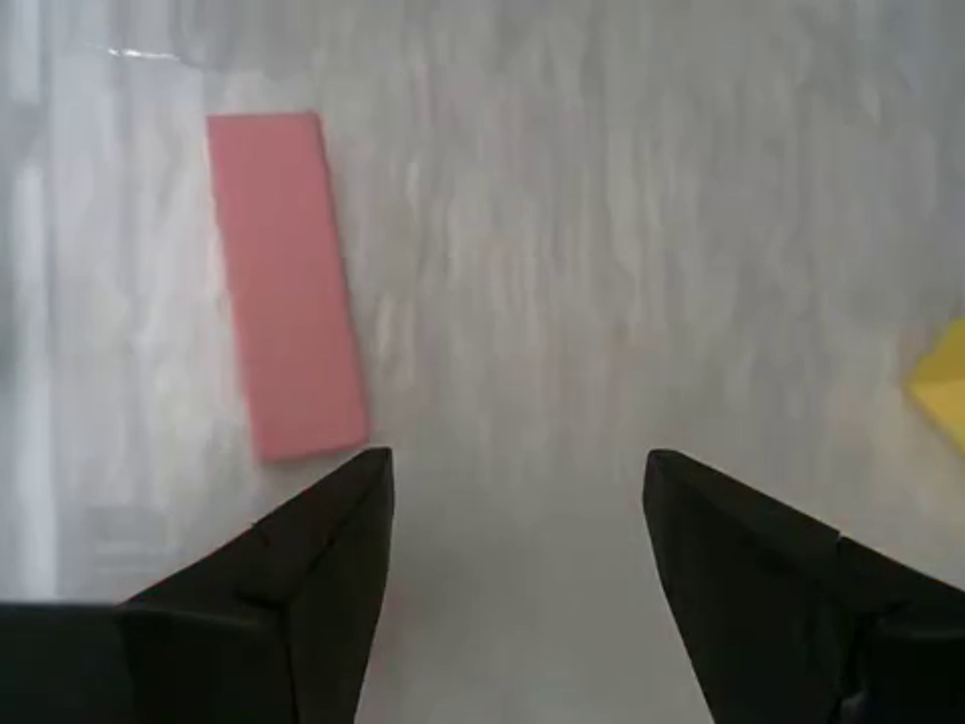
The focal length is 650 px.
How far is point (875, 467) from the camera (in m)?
0.188
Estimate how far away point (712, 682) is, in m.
0.081
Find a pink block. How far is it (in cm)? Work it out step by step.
Location: (298, 350)
Opposite edges: (260, 115), (313, 453)
Apparent span = sqrt((313 - 260)^2 + (453 - 115)^2) = 342 px
True span: about 7.5 cm
Depth = focal length * true span / apparent span = 650 * 7.5 / 342 = 14.3 cm
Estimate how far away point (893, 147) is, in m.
0.208
